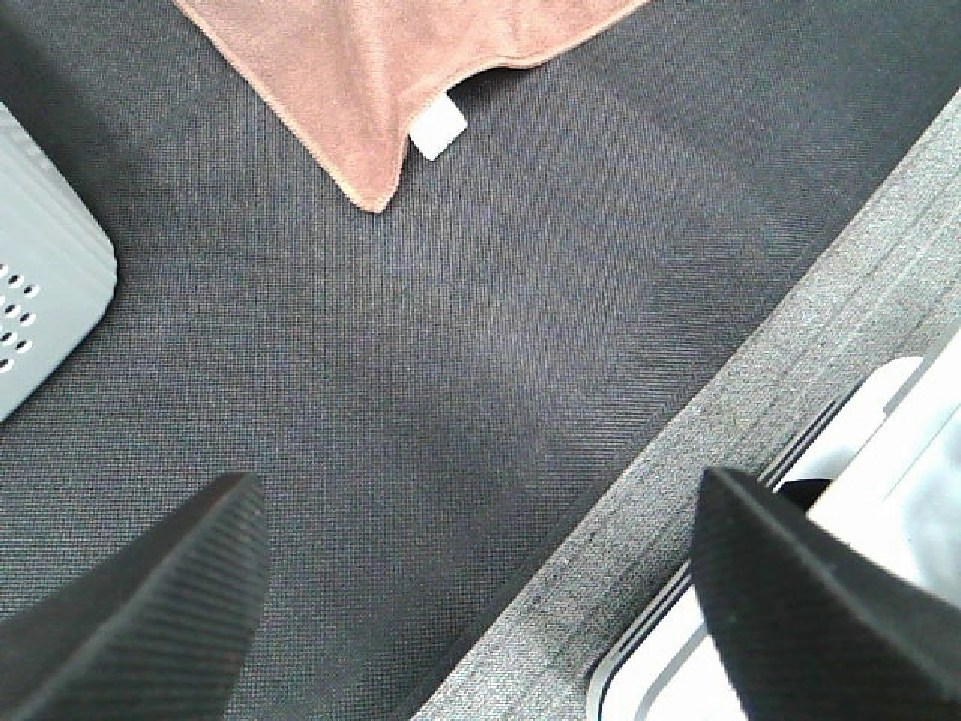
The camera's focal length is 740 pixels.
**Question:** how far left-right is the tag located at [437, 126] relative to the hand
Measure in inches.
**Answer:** Left by 0.6 in

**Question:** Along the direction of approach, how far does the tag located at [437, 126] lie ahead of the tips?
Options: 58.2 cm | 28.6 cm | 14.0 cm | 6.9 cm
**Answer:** 28.6 cm

